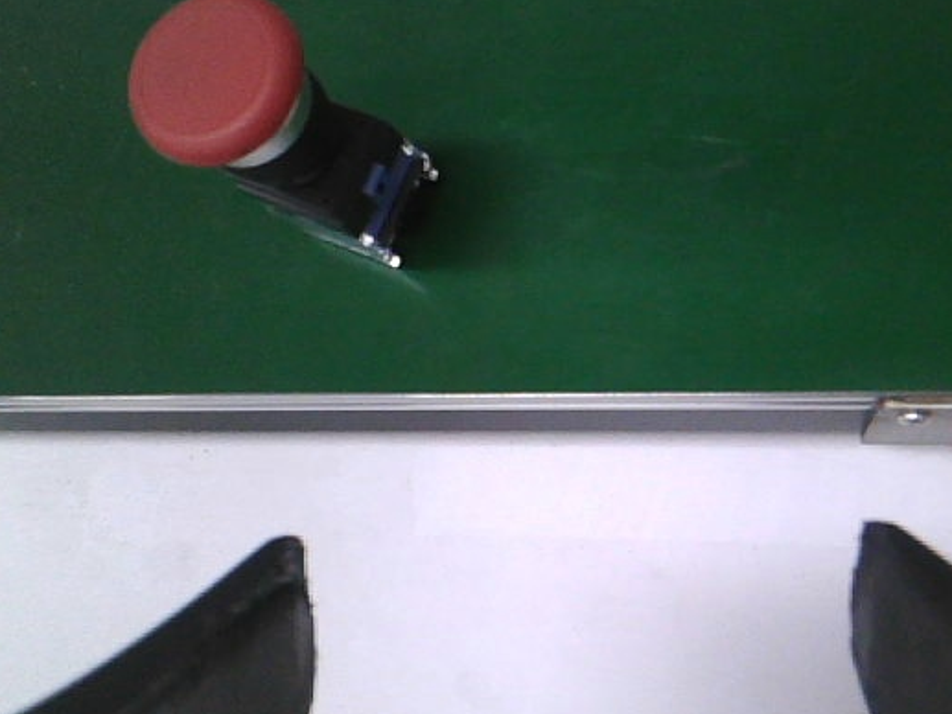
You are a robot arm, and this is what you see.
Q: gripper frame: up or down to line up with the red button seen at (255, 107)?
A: Move up.
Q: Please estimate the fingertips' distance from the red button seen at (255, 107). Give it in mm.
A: The gap is 116 millimetres.
